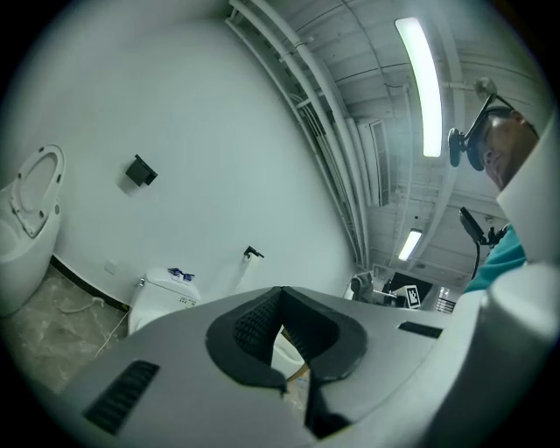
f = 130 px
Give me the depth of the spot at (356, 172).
About 1.483 m

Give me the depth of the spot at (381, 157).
About 1.234 m

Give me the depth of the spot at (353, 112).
About 1.163 m

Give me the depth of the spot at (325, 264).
About 2.515 m

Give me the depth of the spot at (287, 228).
About 1.589 m

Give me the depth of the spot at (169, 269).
About 0.687 m

